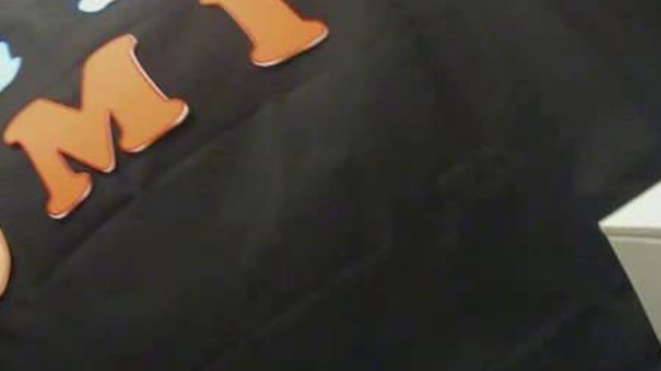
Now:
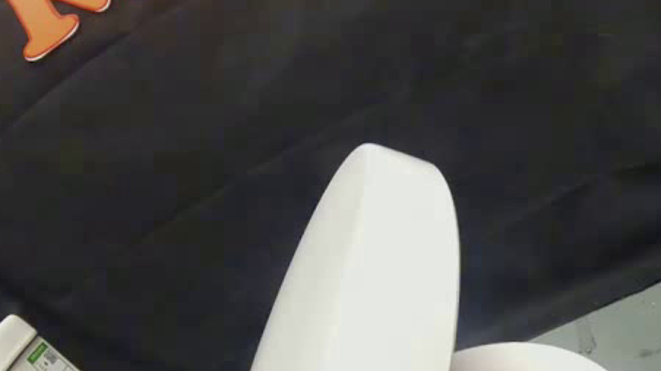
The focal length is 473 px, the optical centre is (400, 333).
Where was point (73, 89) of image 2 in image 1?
[96, 249]
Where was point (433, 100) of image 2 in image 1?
[420, 245]
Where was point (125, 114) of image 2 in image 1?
[143, 274]
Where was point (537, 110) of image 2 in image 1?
[523, 240]
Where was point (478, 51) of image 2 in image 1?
[455, 190]
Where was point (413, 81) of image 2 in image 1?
[397, 229]
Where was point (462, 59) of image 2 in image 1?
[441, 200]
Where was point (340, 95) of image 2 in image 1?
[330, 249]
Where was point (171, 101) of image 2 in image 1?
[182, 263]
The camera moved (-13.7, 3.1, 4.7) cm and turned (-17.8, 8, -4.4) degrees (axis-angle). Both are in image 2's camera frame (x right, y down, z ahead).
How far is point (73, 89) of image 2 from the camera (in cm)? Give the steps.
Same point in image 1: (96, 249)
Lens distortion: too large to triangulate
Depth ≈ 66.3 cm
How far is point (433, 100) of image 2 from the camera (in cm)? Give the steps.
Same point in image 1: (420, 245)
Lens distortion: too large to triangulate
Depth ≈ 89.7 cm
